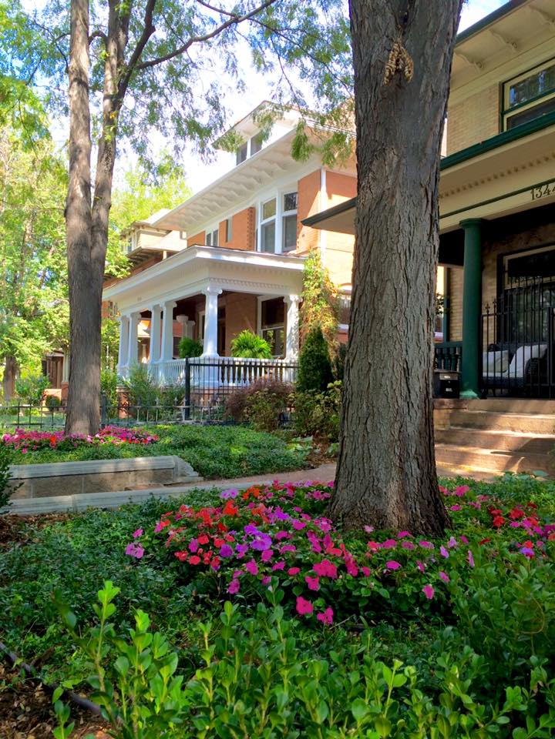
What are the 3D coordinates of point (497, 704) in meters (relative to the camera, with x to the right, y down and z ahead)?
(0.53, 0.80, 1.44)

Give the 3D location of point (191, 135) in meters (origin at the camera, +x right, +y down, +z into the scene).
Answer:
(-1.62, -4.40, 11.31)

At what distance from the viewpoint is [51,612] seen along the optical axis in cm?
254

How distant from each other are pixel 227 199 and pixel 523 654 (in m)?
21.6

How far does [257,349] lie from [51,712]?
14.7 metres

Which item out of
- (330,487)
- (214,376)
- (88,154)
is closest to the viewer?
(330,487)

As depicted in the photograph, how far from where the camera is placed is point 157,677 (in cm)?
128

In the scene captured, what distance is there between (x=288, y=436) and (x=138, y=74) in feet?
22.8

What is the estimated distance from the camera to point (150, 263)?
2866 cm

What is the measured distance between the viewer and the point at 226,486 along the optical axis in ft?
21.4

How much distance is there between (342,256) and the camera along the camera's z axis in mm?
17234

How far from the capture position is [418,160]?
3.59m

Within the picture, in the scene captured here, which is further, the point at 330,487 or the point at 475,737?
the point at 330,487

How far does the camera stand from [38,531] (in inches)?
168

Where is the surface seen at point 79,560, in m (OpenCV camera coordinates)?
(-1.06, 1.03, 3.24)

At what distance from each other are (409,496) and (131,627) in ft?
5.73

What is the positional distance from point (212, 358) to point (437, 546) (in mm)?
12790

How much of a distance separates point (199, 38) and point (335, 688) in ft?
35.6

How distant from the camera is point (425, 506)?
3.57m

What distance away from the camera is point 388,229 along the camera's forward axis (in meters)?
3.57

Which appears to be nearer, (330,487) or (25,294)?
(330,487)

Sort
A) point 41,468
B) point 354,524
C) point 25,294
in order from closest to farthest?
point 354,524 < point 41,468 < point 25,294

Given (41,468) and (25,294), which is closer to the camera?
(41,468)
